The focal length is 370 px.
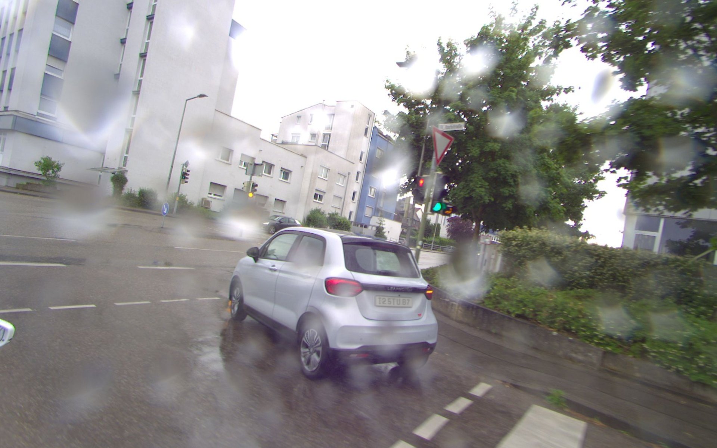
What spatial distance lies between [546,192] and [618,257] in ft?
19.1

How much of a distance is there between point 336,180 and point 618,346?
4119 cm

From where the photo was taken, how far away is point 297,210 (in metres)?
42.3

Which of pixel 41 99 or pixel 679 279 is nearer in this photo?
pixel 679 279

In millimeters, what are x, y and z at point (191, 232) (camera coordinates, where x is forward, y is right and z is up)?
(18062, -8252, 74)

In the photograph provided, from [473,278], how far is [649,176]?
394 cm

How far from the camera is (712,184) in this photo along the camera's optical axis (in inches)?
252

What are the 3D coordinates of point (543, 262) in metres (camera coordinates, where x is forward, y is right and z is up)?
(8.58, 4.26, -0.63)

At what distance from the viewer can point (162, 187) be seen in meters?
28.9

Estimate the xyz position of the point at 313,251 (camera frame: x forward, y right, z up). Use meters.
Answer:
(4.63, -0.59, -0.21)

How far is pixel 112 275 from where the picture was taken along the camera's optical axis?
7677mm

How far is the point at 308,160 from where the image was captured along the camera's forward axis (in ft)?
139

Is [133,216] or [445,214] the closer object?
[445,214]

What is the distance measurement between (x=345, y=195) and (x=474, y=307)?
40.4 m

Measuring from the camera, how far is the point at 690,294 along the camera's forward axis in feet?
21.9

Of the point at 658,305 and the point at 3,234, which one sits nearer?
the point at 658,305

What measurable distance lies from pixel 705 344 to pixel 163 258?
12067mm

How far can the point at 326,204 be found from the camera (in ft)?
147

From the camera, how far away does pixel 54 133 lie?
27.0m

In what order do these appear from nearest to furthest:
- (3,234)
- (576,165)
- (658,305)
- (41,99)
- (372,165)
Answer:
(658,305) < (576,165) < (3,234) < (41,99) < (372,165)

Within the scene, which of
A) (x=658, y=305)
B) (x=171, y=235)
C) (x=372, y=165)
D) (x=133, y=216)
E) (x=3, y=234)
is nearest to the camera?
(x=658, y=305)

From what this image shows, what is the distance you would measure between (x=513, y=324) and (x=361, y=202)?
4556cm

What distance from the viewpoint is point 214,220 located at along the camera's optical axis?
29851 millimetres
